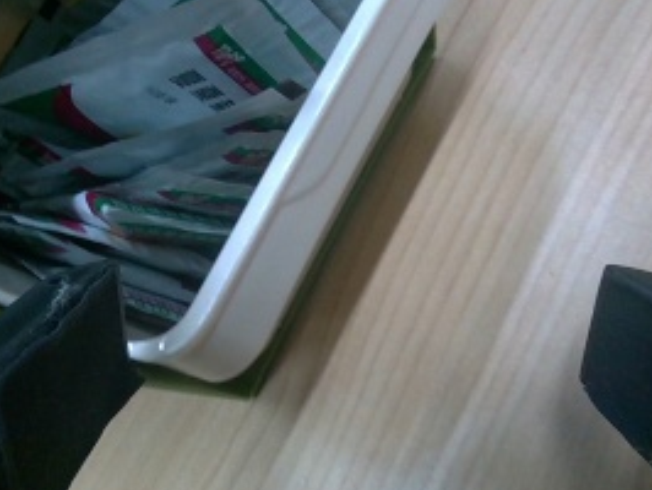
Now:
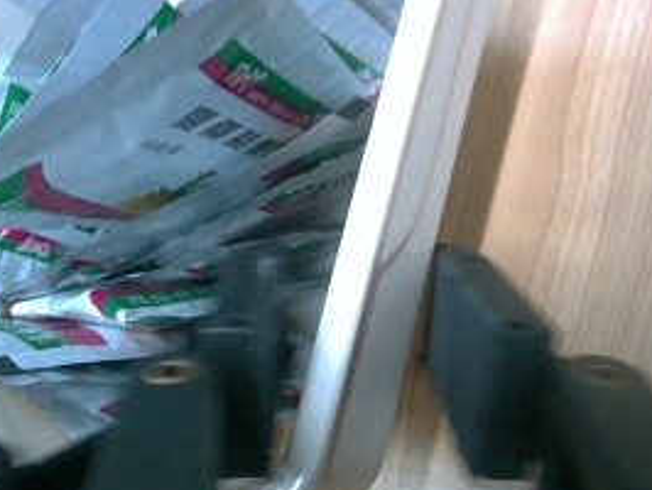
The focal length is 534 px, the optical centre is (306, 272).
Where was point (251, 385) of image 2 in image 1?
moved
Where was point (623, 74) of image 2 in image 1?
out of view
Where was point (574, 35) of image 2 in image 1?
out of view
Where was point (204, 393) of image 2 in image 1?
on the gripper
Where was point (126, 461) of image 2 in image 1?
on the gripper
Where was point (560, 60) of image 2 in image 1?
out of view
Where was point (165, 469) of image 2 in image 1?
on the gripper
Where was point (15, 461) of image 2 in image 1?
on the gripper
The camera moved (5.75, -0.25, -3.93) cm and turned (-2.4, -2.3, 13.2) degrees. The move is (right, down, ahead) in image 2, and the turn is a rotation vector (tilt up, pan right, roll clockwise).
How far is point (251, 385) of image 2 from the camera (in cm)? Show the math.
Same point in image 1: it moved, so can't triangulate
Estimated depth ≈ 7.5 cm
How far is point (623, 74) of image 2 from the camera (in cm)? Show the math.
Same point in image 1: out of view, so can't triangulate
Estimated depth ≈ 11.5 cm
